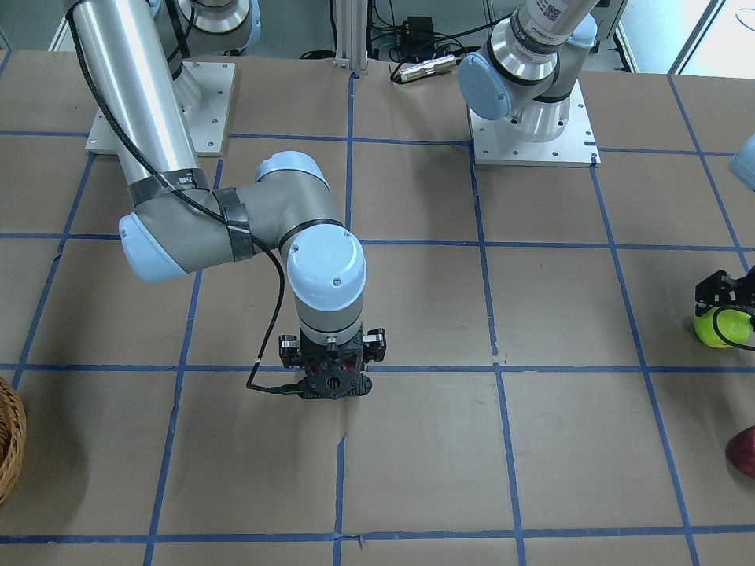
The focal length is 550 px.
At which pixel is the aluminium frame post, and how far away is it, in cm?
(351, 16), 108.9 cm
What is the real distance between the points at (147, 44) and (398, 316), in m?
0.526
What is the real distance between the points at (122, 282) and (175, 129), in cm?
44.3
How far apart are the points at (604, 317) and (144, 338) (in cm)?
74.8
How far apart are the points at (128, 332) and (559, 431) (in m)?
0.684
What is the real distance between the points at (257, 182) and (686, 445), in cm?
72.0
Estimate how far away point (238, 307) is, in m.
0.900
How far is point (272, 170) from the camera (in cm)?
59.3
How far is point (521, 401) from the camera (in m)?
0.838
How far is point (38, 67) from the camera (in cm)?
115.4
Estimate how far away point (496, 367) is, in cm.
86.6
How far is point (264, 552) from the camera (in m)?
0.719
